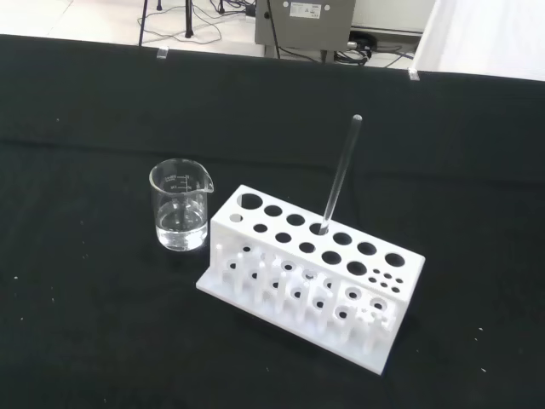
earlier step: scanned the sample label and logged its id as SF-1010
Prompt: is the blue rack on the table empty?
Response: the rack is white, and it holds a glass rod or tube

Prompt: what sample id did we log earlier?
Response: the sample id logged earlier was SF-1010.

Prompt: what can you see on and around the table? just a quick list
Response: beaker, rack, thin glass rod or tube, black cloth, cables, grey box

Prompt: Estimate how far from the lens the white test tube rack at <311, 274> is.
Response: 55.3 centimeters

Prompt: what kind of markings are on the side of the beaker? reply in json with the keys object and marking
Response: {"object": "beaker", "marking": "white printed graduation marks"}

